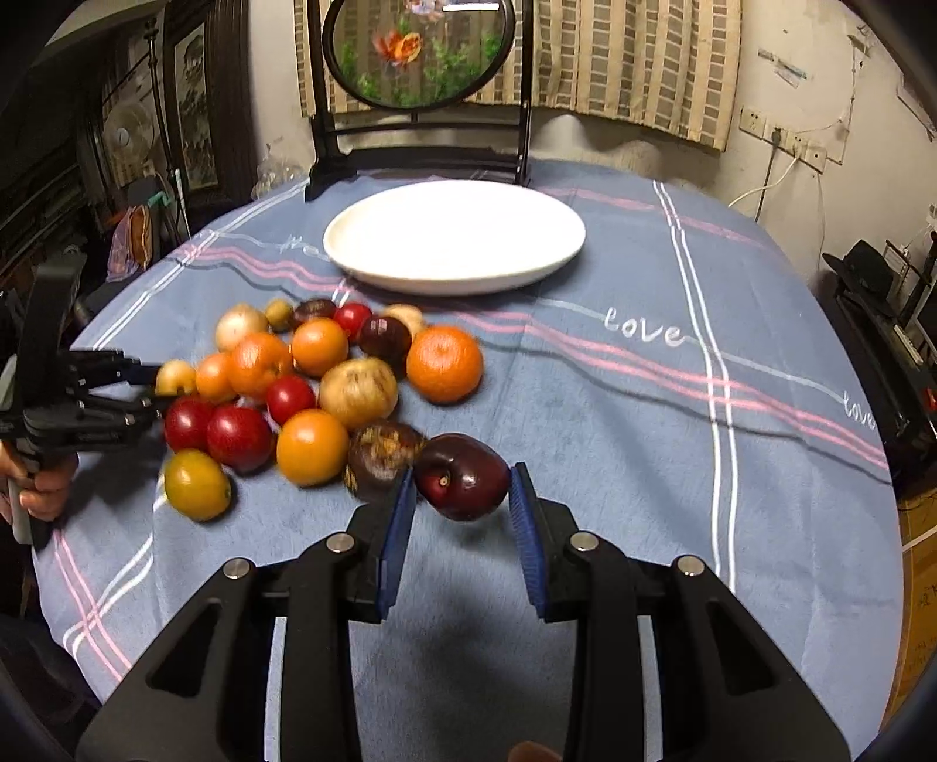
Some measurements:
The wrinkled dark purple fruit at 460,475 is roughly 0.03 m across.
Of the white plate and the wrinkled dark purple fruit at 460,475, the more distant from the viewpoint is the white plate.
